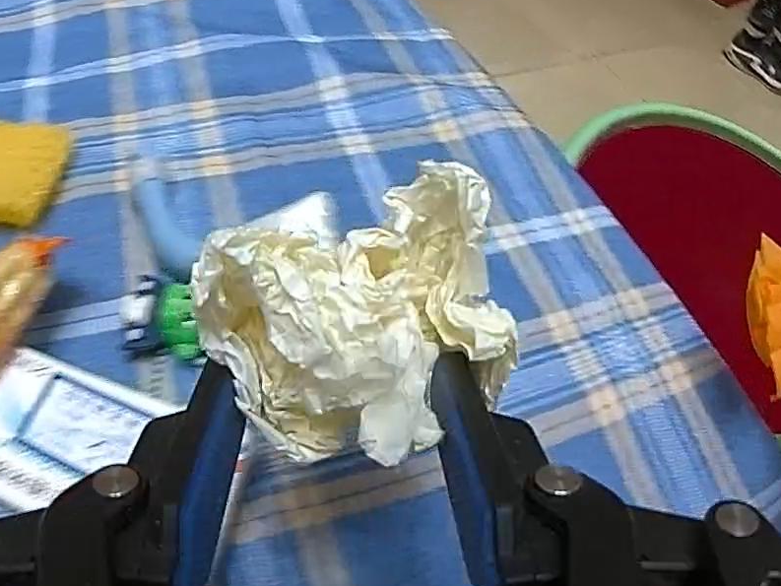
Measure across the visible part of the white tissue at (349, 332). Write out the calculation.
True span ≈ 5.0 cm
Opposite edges: (231, 372), (486, 287)
Span in pixels = √((486 - 231)² + (372 - 287)²) = 269 px
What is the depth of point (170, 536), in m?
0.068
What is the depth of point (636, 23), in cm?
160.0
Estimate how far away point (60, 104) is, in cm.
27.8
